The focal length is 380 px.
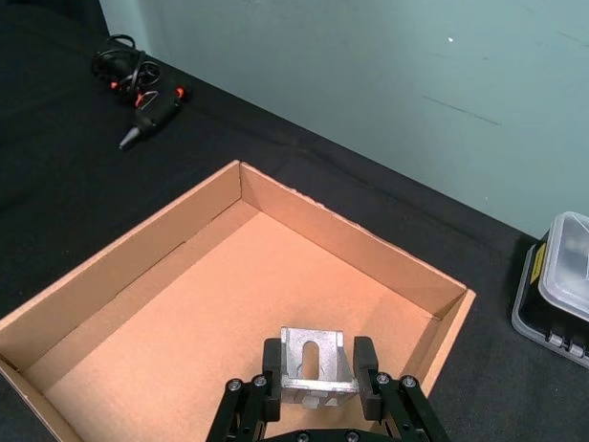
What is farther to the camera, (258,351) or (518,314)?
(518,314)

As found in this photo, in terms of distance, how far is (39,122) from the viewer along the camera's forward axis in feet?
1.272

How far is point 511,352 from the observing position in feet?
0.837

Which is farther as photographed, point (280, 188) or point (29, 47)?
point (29, 47)

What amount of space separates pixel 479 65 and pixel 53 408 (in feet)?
1.970

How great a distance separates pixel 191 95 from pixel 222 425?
1.329ft

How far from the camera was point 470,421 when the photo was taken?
22.2 cm

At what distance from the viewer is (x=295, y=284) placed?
27.5 cm

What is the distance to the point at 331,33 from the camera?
0.639m

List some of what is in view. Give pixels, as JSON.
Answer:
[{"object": "angle iron", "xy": [312, 365]}]

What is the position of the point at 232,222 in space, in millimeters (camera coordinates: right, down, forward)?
(-51, 1, 312)

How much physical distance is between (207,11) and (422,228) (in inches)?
27.62

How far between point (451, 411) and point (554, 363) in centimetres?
8.6

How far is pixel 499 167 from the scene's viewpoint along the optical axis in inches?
23.34

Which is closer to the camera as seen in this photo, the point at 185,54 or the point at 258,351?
the point at 258,351

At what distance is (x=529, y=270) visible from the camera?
288mm

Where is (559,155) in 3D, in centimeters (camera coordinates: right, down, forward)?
(37.3, -9.2, 52.9)

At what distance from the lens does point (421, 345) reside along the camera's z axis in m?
0.251
